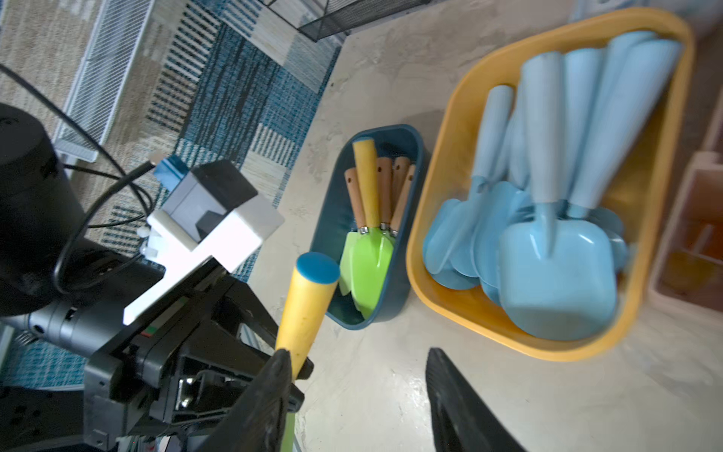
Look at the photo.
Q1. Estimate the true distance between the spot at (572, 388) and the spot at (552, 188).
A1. Approx. 15.0 centimetres

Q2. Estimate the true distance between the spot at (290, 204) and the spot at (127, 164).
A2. Approx. 34.1 centimetres

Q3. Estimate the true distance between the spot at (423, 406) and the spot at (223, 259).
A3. Approx. 26.8 centimetres

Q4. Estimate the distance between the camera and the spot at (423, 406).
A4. Approx. 28.0 centimetres

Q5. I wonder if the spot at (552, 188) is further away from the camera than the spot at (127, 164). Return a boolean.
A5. False

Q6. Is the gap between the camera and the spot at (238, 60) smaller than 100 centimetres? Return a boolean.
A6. True

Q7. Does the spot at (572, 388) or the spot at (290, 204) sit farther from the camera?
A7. The spot at (290, 204)

